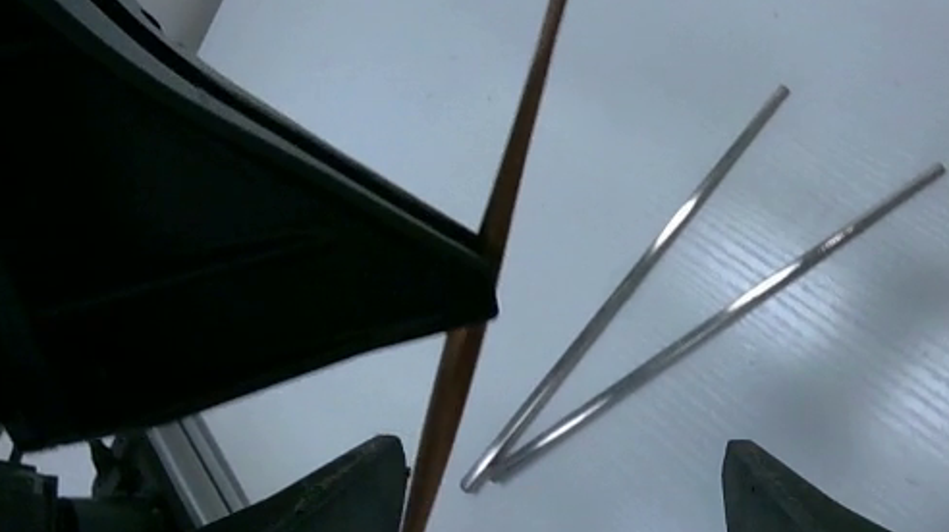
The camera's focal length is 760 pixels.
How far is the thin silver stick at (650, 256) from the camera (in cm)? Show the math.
Physical span ≈ 23.4 cm
Endpoints: (464, 491), (786, 86)
Apparent span = √((786 - 464)² + (491 - 86)²) = 517 px
Depth = focal length · physical span / apparent span = 760 · 23.4 / 517 = 34.4 cm
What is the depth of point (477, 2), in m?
0.43
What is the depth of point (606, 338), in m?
0.34
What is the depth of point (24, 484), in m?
0.42
